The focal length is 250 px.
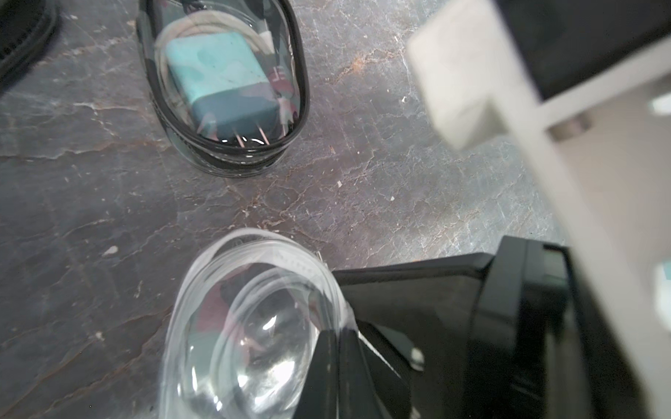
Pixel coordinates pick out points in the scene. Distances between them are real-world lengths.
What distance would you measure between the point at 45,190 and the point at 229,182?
0.07m

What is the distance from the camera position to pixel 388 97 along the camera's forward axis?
0.743 feet

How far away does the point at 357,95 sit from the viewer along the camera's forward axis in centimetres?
20.7

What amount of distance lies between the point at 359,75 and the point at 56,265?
0.22m

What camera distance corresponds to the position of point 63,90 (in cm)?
11.4

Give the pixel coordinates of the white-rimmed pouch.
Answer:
(246, 328)

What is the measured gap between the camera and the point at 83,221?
11.2 centimetres

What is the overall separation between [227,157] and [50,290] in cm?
8.9

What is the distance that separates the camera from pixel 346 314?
103 mm

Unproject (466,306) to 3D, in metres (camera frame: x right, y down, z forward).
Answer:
(0.036, 0.025, 0.068)

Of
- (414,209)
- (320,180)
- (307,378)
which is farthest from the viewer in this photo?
(414,209)

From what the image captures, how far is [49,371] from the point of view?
0.10m

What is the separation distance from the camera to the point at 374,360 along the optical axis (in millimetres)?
112

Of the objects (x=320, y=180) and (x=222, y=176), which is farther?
(x=320, y=180)

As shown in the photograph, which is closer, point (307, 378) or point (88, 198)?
point (307, 378)

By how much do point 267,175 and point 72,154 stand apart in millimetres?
90

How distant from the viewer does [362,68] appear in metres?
0.21

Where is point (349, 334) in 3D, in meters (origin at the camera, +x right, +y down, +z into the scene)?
(0.005, 0.042, 0.089)
